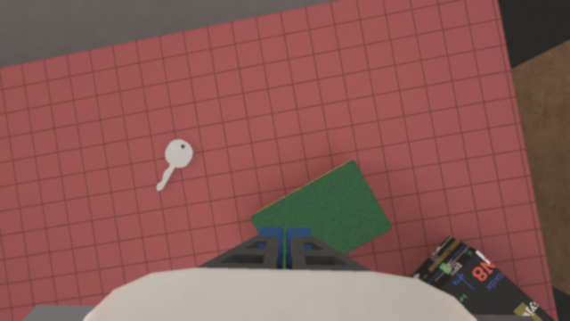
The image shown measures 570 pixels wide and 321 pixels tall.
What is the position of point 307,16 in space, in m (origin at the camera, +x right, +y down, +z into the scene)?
(0.021, -0.130, 0.342)

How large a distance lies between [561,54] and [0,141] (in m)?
0.909

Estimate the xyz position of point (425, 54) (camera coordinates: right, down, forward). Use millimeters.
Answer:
(124, -93, 334)

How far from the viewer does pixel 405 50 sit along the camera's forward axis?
0.335 meters

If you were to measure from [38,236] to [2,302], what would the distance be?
73 millimetres

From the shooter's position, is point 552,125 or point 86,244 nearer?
point 86,244

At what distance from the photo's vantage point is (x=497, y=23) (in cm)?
32.9

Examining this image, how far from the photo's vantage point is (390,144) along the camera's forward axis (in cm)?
33.5

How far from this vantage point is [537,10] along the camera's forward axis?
47.85 inches

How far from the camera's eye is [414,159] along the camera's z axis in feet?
1.092

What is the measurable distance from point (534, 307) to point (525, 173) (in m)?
0.113

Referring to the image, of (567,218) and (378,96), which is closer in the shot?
(378,96)

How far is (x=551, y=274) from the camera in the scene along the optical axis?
0.892 metres

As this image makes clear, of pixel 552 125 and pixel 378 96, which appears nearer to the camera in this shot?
pixel 378 96

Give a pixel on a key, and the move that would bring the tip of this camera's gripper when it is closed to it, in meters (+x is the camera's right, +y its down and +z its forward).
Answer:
[175, 159], offset (-0.100, -0.028, 0.221)

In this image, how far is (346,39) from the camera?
0.339 meters

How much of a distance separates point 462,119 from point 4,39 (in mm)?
1145

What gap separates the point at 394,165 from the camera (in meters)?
0.334

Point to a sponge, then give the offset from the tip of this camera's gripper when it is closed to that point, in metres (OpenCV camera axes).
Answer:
(329,210), offset (0.037, 0.015, 0.187)
